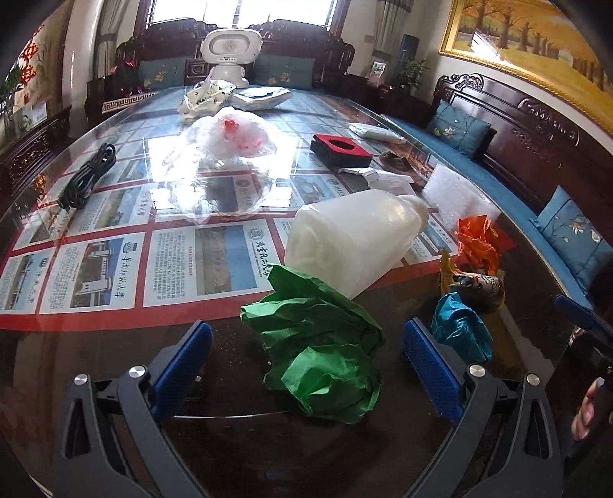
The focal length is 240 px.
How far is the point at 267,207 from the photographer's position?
211mm

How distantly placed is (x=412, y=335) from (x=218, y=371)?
0.325ft

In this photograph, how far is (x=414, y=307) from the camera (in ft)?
0.538

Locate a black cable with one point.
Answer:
(88, 176)

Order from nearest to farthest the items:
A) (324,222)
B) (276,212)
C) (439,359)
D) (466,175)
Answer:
(439,359)
(324,222)
(276,212)
(466,175)

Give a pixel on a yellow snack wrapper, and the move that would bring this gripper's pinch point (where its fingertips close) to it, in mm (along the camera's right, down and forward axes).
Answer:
[475, 284], offset (130, -13, 17)

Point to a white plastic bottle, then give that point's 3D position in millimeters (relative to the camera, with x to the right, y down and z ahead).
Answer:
(353,241), at (22, -7, 116)

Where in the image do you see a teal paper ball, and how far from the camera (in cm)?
(460,333), 10.9 cm

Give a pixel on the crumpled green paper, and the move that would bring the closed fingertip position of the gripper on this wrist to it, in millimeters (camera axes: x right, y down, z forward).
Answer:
(322, 341), offset (7, 6, -23)

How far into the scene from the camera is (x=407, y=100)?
137.3 centimetres

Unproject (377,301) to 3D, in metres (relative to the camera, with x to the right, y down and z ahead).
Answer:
(0.049, 0.033, 0.161)

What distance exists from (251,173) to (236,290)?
15.8cm

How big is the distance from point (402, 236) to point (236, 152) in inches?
7.29

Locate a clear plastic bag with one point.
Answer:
[226,134]

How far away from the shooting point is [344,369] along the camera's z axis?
93mm

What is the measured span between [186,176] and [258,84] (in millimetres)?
1887

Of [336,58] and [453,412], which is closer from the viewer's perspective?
[453,412]

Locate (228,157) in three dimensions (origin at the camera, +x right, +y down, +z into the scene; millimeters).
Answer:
(-85, -104, 225)

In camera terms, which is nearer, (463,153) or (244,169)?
(244,169)

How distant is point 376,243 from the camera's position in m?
0.125

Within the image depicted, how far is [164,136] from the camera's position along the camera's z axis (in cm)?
30.1

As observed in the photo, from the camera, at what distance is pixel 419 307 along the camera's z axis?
165 millimetres

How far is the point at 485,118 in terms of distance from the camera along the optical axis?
1.097m
